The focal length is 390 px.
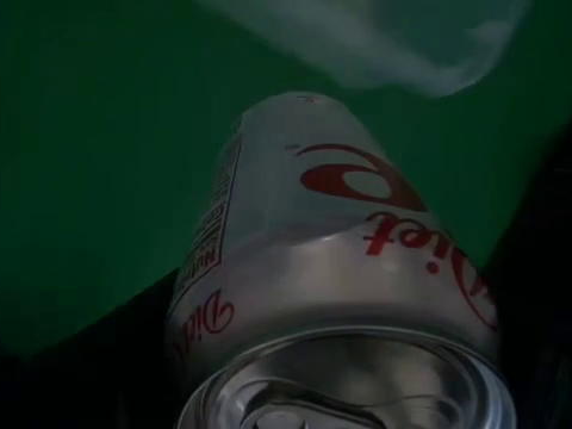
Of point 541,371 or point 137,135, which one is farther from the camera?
point 137,135

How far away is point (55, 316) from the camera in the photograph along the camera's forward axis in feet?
1.15

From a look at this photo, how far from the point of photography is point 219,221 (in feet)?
0.28

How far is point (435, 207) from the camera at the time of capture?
0.41m

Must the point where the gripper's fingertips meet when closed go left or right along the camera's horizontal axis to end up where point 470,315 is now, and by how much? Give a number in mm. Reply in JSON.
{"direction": "right", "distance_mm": 27}

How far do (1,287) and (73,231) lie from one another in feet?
0.27

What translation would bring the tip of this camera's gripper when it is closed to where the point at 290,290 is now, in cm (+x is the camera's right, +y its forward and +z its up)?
(-0.5, -4.3, 0.7)

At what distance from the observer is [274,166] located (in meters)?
0.10

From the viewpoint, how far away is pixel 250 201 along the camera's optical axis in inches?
3.36

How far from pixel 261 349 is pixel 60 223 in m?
0.34

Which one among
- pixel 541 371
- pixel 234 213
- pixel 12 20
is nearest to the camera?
pixel 541 371

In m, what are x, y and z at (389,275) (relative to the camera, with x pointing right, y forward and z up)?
(0.018, 0.068, -0.011)

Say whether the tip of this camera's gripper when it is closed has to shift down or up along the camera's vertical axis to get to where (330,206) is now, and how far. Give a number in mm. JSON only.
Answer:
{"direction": "up", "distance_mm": 22}

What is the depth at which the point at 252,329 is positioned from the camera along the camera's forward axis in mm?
65

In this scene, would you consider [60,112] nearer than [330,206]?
No

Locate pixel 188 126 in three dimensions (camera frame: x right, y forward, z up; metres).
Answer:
(-0.090, 0.354, 0.081)

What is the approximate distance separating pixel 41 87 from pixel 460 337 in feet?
1.24

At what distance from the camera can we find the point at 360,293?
0.219 ft

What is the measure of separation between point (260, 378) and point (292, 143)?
5.9 cm

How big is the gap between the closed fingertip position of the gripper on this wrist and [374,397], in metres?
0.04

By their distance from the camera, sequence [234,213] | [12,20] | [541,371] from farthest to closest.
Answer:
[12,20] > [234,213] > [541,371]

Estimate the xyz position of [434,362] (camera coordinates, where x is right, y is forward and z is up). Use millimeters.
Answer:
(27, 70, -27)

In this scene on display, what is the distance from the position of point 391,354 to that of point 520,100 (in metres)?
0.44

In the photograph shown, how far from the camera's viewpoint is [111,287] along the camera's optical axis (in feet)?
1.17

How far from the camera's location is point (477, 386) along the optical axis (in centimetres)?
7.1

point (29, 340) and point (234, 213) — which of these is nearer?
point (234, 213)

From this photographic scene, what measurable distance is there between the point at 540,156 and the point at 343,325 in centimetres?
45.9
